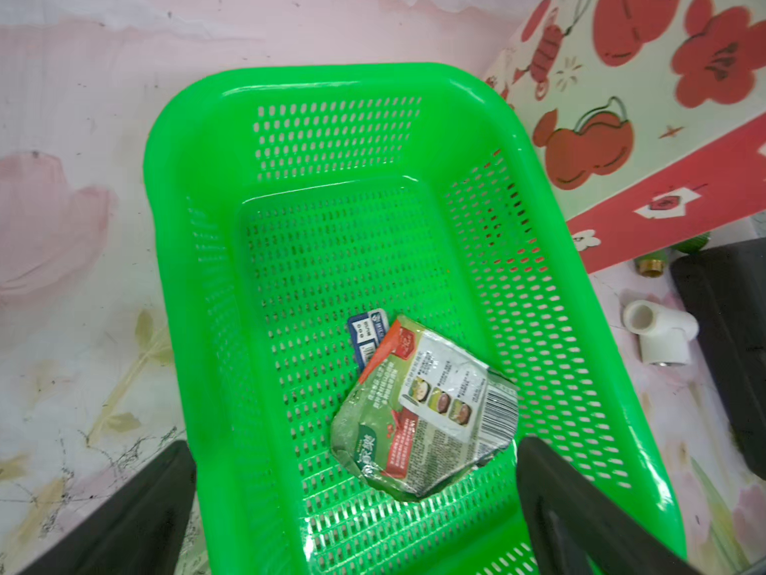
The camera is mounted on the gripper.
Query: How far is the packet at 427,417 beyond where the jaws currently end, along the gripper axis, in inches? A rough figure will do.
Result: 5 in.
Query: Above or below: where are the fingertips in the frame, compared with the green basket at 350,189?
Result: Below.
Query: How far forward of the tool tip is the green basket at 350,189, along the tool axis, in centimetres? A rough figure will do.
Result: 25 cm.
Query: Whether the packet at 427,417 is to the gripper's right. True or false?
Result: True.
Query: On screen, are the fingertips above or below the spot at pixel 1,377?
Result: Below.
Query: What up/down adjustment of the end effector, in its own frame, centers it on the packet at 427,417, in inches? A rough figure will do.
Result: Down by 5 in.
